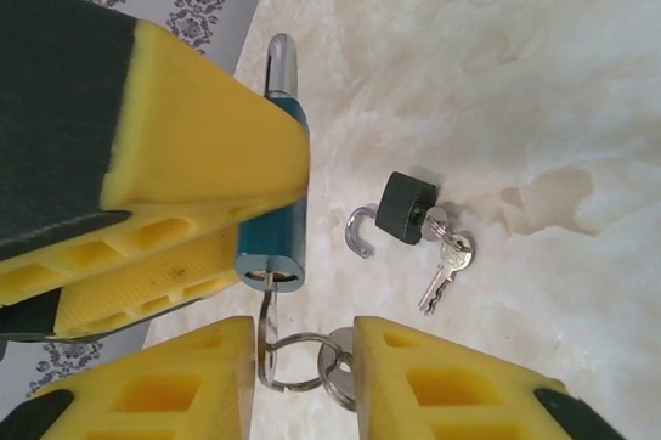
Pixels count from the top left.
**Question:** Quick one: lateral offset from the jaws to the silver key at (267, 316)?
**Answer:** Left 0.8 cm.

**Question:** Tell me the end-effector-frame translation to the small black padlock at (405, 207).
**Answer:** Right 5.1 cm, down 5.2 cm, forward 13.4 cm.

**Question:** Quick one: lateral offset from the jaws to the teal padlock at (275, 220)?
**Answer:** Left 0.6 cm.

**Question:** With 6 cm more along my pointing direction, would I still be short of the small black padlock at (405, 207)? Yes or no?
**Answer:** Yes.

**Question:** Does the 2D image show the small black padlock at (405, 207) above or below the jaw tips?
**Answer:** Above.

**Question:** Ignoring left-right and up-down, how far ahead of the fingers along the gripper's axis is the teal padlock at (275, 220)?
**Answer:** 0.9 cm.

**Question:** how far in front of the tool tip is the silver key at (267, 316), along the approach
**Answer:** 0.8 cm.

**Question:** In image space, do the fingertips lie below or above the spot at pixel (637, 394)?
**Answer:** Above.

